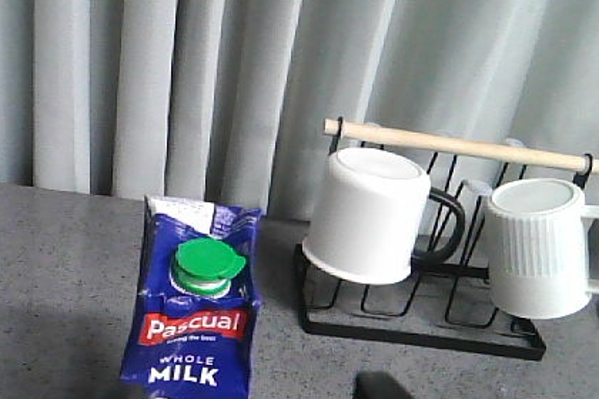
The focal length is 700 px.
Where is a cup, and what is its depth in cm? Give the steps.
Position in the image: (535, 242)
Edges: (554, 180), (554, 317)
Span in pixels = 317 - 180 = 137 px
Actual span ≈ 11.7 cm
Distance = focal length × actual span / span in pixels = 700 × 11.7 / 137 = 59.8 cm
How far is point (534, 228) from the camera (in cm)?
56.9
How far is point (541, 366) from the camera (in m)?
0.65
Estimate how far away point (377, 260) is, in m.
0.57
